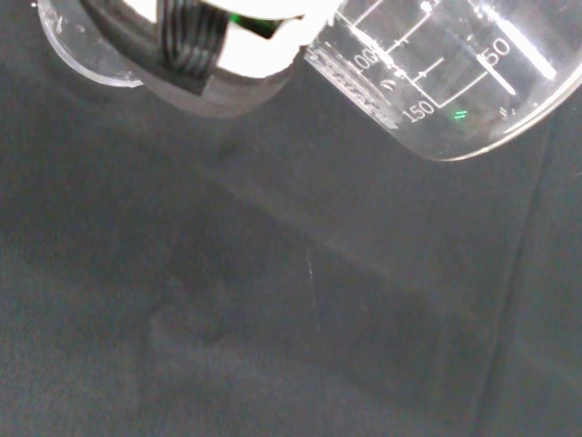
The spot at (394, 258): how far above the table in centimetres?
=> 0.0
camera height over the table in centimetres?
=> 25.1
